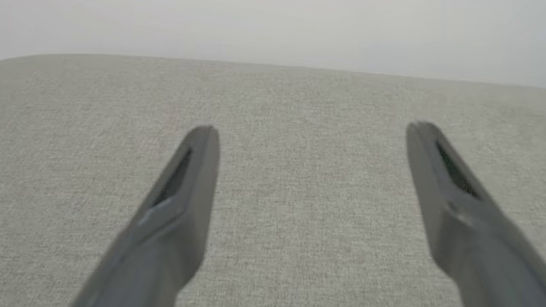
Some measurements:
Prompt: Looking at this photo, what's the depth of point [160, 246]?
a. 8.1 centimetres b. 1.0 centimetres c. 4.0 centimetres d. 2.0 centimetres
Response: a

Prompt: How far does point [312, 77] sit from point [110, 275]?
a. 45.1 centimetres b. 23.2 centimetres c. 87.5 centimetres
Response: a

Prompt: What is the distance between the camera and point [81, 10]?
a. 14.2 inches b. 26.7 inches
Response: b

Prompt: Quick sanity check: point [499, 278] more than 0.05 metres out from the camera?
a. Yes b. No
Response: a

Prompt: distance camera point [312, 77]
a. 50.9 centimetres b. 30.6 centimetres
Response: a

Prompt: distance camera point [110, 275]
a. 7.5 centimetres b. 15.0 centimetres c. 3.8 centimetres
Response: a

